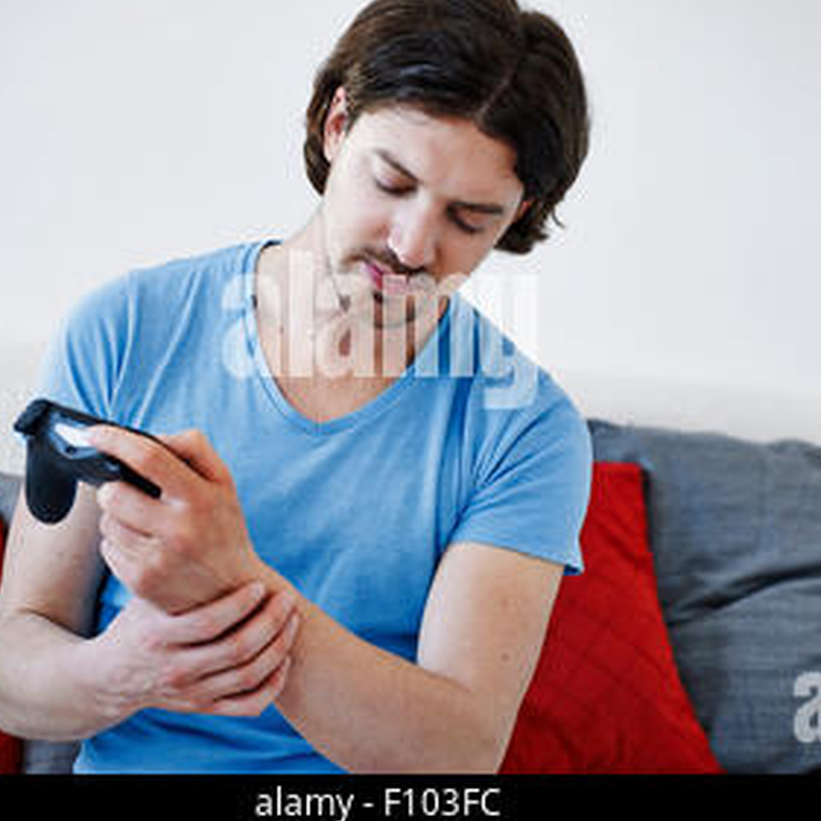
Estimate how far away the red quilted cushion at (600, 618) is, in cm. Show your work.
Opposite edges: (612, 463), (612, 773)
True span ≈ 37.9 cm
Apparent span = 773 - 463 = 310 px
Focal length ≈ 990 px
Depth = focal length · true span / apparent span = 990 · 37.9 / 310 = 121.0 cm
